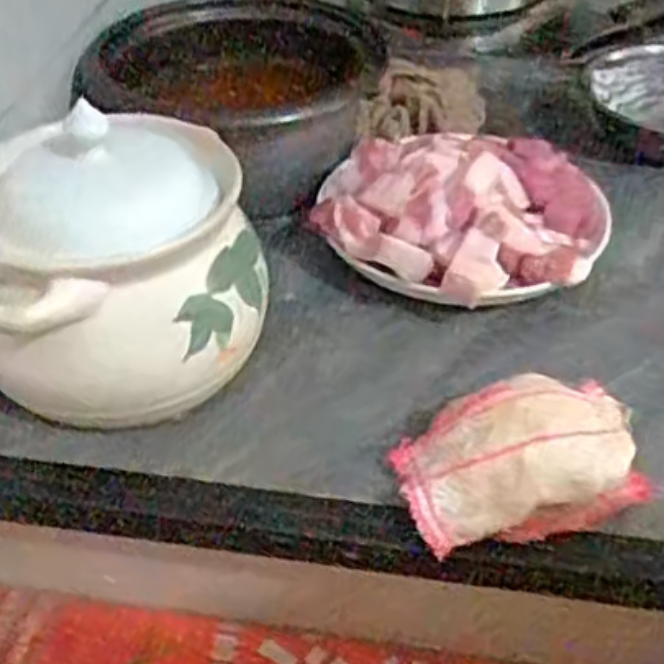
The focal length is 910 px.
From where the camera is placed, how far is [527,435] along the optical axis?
18.19 inches

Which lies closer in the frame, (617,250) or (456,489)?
(456,489)

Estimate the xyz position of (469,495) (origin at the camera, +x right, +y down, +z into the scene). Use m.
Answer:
(0.068, 0.082, 0.452)

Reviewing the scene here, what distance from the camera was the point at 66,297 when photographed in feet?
1.476

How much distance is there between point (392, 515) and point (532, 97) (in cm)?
48.7

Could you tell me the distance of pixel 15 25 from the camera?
1086 millimetres

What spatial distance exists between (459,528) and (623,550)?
0.276 ft

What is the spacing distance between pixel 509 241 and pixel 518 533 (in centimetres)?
19.9

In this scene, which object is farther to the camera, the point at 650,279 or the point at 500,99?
the point at 500,99

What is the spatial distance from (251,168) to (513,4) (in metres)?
0.393

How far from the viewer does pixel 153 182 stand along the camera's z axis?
502 millimetres

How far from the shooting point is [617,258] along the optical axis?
0.645m

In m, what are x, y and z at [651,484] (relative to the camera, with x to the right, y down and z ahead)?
(0.169, 0.081, 0.483)

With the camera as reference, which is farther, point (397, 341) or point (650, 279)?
point (650, 279)

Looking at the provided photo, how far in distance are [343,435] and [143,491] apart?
11.6 centimetres

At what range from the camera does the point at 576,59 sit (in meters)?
0.856

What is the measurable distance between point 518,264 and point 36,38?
0.760 meters

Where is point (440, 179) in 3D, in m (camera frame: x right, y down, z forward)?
(0.069, -0.097, 0.586)

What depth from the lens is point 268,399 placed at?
0.528 metres

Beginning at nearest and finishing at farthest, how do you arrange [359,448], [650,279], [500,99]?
[359,448] < [650,279] < [500,99]

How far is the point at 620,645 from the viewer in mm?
550

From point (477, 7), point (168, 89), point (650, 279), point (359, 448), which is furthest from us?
point (477, 7)

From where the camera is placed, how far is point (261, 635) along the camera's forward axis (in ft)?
1.851
